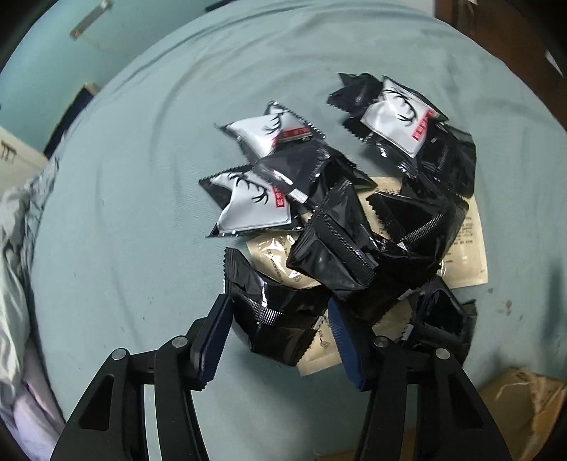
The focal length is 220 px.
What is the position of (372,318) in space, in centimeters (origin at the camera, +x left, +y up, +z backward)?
(-4.9, -4.1, -10.6)

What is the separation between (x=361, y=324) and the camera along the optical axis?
84mm

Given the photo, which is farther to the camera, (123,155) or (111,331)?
(123,155)

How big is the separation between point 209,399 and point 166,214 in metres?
0.153

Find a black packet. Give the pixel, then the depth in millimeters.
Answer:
[279, 319], 105 millimeters

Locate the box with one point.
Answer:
(524, 396)

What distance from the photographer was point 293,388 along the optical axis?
117 mm

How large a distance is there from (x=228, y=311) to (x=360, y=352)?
6.5cm

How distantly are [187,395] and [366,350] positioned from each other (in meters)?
0.063

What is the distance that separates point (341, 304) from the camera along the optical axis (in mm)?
99

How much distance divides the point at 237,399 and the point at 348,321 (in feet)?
0.334

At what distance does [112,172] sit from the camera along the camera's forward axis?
0.213m

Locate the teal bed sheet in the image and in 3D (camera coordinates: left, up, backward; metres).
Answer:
(141, 177), at (0.149, 0.069, -0.190)

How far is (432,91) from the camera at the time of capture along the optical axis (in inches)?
5.33

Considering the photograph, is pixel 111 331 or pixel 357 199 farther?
pixel 111 331

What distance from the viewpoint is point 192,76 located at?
0.730 feet

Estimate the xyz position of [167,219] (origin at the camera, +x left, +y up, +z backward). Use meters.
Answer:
(0.097, 0.019, -0.166)

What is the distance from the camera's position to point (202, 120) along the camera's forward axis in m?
0.187

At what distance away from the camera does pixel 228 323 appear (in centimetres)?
10.1

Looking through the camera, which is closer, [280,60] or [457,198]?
[457,198]
